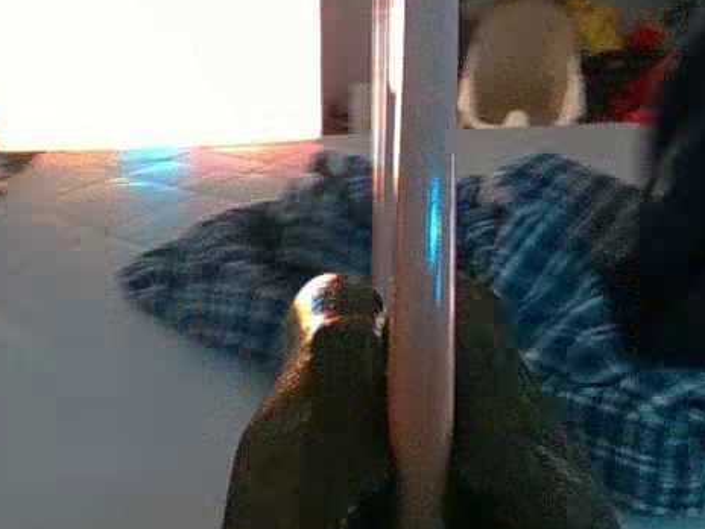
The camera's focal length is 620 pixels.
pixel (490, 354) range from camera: 69 mm
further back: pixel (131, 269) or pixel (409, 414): pixel (131, 269)
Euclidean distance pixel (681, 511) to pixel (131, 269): 305 mm
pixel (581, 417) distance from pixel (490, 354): 173 mm
